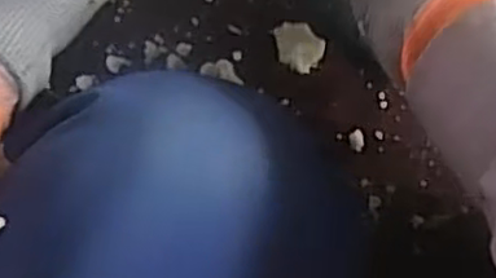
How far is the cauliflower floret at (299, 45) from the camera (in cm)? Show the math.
Endpoints: (275, 44), (325, 44)
Real size ≈ 2.5 cm
Size in the image = 325 - 275 = 50 px
Focal length ≈ 830 px
Depth = focal length × real size / size in the image = 830 × 2.5 / 50 = 41.5 cm
